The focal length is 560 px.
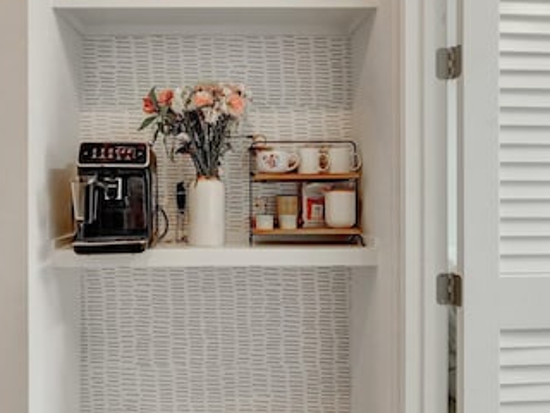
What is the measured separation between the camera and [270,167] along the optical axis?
1.91 metres

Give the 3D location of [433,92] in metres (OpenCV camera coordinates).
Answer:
(0.43, -0.31, 1.58)

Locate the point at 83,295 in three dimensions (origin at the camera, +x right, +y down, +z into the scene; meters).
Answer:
(-0.72, 0.33, 2.04)

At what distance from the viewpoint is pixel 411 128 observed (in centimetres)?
158

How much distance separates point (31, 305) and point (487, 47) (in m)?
1.41

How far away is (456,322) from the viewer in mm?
1591

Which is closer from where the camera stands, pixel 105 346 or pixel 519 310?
pixel 519 310

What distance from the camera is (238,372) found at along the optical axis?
2106 mm

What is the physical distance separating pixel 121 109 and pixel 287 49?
66 centimetres

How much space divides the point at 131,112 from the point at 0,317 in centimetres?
90

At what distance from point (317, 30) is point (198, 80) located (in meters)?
0.47

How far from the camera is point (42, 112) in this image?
158cm

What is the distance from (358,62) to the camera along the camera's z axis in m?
2.02

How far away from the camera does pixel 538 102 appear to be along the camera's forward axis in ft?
5.21

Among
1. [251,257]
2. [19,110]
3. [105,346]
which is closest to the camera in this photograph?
[19,110]

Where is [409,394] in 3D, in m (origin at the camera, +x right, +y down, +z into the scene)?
(0.36, 0.51, 1.57)

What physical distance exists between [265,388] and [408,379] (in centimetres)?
70

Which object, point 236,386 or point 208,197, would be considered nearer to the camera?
point 208,197

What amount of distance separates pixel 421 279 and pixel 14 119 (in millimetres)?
1191

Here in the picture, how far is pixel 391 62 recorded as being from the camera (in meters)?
1.64

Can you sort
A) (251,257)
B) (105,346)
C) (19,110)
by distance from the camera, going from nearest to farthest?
(19,110), (251,257), (105,346)

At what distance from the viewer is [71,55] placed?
1872 mm

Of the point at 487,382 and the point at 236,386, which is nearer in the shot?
the point at 487,382
